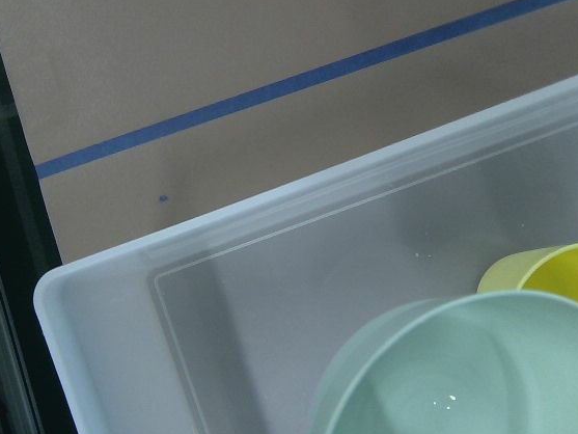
Operator: What's the depth to pixel (534, 76)?
A) 295 millimeters
B) 625 millimeters
Robot: A) 295 millimeters
Operator: Note to self: check how much farther pixel (457, 57) is from the camera than pixel (353, 363).
A) 204 millimeters
B) 119 millimeters
Robot: B) 119 millimeters
Operator: If you measured from the camera, would pixel (298, 72) or pixel (133, 248) be closer?
A) pixel (298, 72)
B) pixel (133, 248)
Robot: B) pixel (133, 248)
Operator: In this image, is pixel (131, 100) over 700 millimeters away from the camera?
A) Yes
B) No
Robot: B) No
Operator: Where along the depth axis is pixel (306, 195), counting from the camera?
A) 303 millimeters
B) 533 millimeters
Robot: A) 303 millimeters
Operator: How far is pixel (306, 195) away from pixel (534, 76)?
A) 612 millimeters
B) 156 millimeters
C) 388 millimeters
D) 246 millimeters
Robot: B) 156 millimeters
